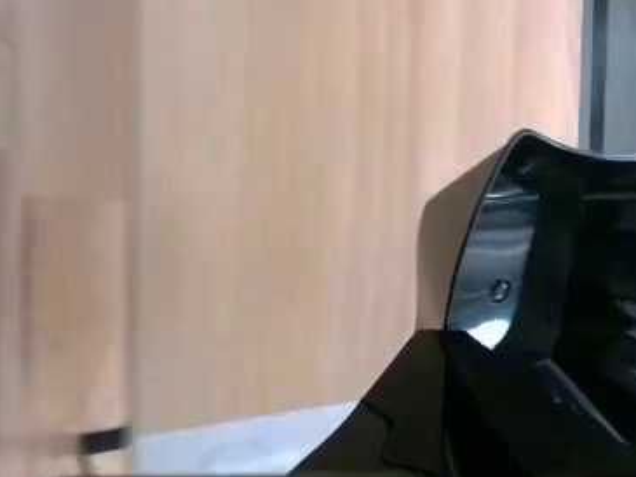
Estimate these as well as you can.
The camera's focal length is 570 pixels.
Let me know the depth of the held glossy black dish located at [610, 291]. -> Approx. 14.1 cm.
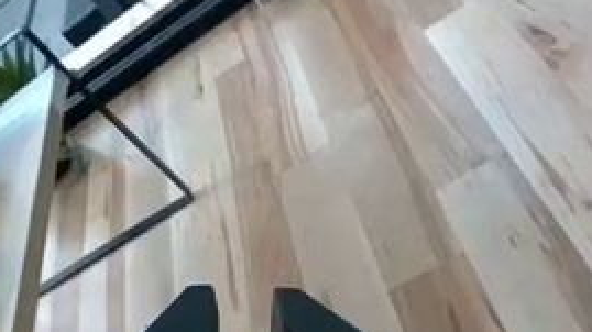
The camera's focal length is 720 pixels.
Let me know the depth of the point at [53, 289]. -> Approx. 56.2 cm.
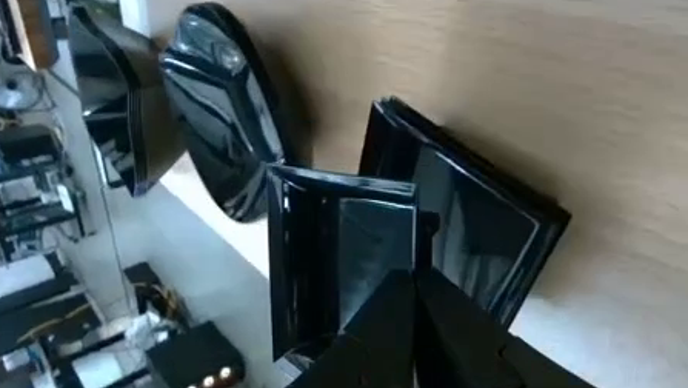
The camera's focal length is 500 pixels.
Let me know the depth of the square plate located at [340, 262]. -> Approx. 12.2 cm.
